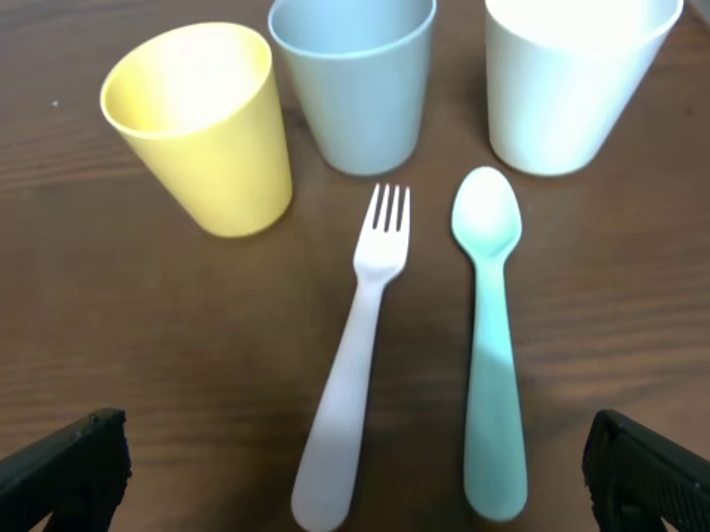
Measured from the camera, the surface at <133, 158> is 30.9 centimeters away.
The surface at <690, 390> appears at a camera distance of 18.9 centimeters.
From where the picture was taken, the surface at <278, 151> is about 23.2 centimeters away.
The estimated depth of the surface at <25, 257> from the camera is 27.2 centimeters.
